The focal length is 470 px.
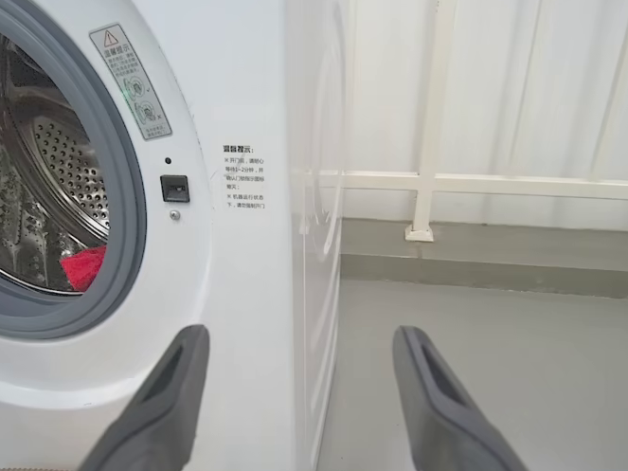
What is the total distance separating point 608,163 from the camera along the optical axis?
1.141 meters

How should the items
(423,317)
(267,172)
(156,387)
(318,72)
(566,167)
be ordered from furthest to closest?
(566,167)
(423,317)
(318,72)
(267,172)
(156,387)

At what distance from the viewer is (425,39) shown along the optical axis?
1.064 meters

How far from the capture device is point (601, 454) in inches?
26.34

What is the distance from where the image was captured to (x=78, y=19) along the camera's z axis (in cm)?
31.6

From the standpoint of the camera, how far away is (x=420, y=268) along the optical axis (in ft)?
3.700

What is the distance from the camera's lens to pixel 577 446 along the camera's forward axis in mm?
681

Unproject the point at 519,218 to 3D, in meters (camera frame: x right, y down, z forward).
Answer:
(0.543, -0.045, 1.266)

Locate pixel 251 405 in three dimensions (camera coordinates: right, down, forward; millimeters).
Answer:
(-57, 155, 414)

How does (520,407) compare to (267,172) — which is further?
(520,407)

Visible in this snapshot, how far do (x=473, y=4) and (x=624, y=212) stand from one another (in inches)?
26.00

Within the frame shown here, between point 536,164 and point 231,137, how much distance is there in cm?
103.6

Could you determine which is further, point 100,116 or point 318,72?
point 318,72

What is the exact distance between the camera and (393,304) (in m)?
1.039

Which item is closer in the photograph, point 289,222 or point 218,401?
point 289,222

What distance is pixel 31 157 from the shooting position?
733 mm

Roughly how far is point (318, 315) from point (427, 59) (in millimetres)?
790

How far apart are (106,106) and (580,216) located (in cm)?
124.2

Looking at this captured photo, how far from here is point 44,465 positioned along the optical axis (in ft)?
1.646

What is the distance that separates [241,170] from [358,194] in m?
0.948

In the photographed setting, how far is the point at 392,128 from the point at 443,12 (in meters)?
0.266

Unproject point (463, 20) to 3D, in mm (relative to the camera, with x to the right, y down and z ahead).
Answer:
(327, -472, 1058)

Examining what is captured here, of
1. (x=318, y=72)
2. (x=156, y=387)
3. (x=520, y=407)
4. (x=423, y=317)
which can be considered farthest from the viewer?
(x=423, y=317)
